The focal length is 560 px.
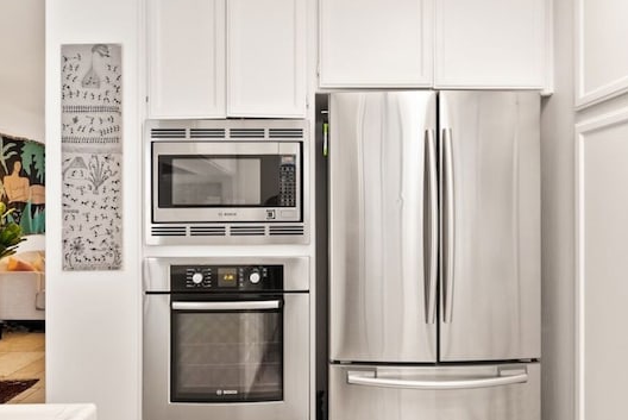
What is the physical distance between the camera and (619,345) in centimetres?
173

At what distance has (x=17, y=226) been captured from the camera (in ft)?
13.7

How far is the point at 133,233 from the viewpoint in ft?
7.27

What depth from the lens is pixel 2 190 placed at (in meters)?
4.42

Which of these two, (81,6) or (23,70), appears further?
(23,70)

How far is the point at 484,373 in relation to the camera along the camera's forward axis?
216cm

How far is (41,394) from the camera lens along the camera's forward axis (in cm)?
318

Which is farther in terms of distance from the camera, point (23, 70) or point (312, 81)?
point (23, 70)

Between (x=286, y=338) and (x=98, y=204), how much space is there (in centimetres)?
91

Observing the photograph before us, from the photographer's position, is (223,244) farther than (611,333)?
Yes

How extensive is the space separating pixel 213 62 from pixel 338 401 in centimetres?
141

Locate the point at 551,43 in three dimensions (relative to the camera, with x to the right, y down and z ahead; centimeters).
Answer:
(95, -66, 224)

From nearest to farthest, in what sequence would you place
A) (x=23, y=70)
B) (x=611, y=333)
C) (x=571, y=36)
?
(x=611, y=333), (x=571, y=36), (x=23, y=70)

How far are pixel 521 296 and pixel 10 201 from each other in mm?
3857

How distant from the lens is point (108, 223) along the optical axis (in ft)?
7.27

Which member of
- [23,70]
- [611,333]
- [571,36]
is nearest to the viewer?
[611,333]

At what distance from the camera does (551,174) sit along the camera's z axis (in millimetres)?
2257

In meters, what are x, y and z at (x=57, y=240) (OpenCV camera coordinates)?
(-1.01, 0.12, 2.21)

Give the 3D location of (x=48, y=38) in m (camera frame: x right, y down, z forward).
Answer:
(-1.04, -0.67, 2.23)

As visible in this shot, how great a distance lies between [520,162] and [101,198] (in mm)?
1645

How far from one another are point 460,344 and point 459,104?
3.05ft

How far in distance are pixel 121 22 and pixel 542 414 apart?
233 cm

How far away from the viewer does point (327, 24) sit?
2.24 metres
